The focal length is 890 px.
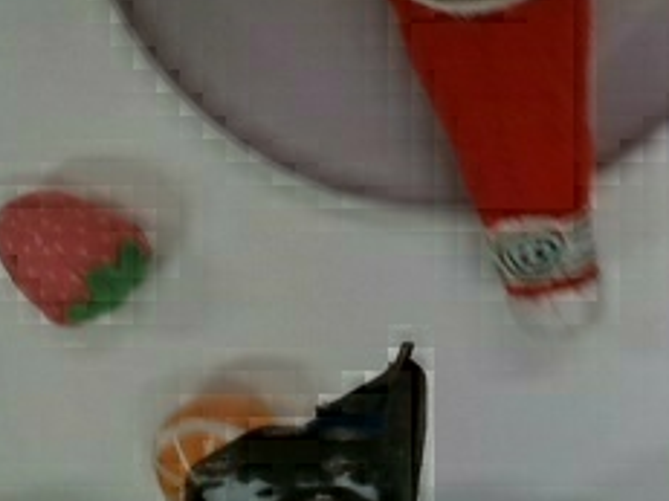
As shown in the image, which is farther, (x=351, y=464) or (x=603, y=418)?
(x=603, y=418)

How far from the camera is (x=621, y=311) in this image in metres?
0.30

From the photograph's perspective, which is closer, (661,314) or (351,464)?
(351,464)

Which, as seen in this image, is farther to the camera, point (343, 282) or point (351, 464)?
point (343, 282)

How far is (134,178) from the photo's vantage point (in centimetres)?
33.7

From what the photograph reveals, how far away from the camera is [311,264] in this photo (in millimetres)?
325

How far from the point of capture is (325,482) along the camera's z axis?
10.6cm

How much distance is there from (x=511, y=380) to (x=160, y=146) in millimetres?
152

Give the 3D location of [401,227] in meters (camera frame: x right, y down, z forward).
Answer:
(0.024, -0.008, 0.321)

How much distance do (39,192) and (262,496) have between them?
0.828 feet

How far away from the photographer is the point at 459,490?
1.005 feet

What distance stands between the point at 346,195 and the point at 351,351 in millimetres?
56

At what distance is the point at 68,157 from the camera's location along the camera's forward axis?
34.2cm

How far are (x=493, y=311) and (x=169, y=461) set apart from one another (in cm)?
12.6

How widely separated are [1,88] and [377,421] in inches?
10.70

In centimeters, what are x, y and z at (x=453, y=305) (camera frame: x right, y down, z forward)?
(4.2, 2.0, 31.5)

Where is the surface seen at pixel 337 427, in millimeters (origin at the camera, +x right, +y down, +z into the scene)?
(0, 24, 122)

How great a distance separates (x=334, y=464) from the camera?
0.11 metres

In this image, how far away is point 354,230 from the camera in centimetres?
32.4

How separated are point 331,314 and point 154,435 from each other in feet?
0.25

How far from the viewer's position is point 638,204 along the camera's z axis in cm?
30.8
